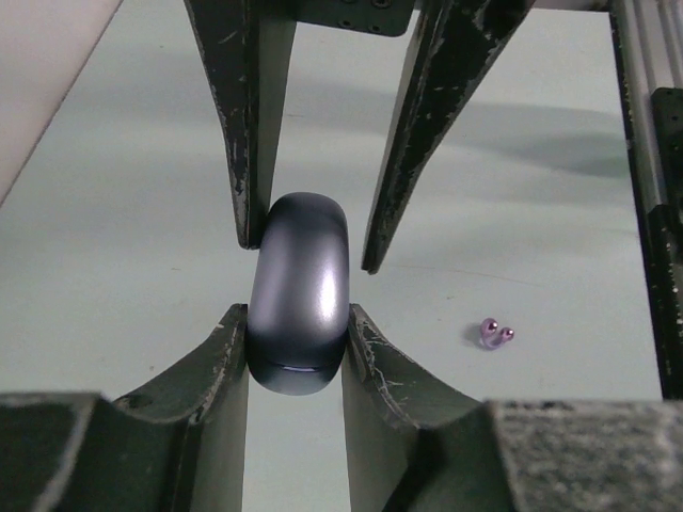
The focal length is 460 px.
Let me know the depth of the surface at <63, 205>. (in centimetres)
51.0 centimetres
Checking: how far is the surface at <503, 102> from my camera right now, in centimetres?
57.9 centimetres
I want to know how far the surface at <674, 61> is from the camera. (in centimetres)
60.6 centimetres
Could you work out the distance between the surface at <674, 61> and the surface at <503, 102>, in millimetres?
229 millimetres
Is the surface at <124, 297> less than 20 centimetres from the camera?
no
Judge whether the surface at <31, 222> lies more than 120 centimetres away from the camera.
no
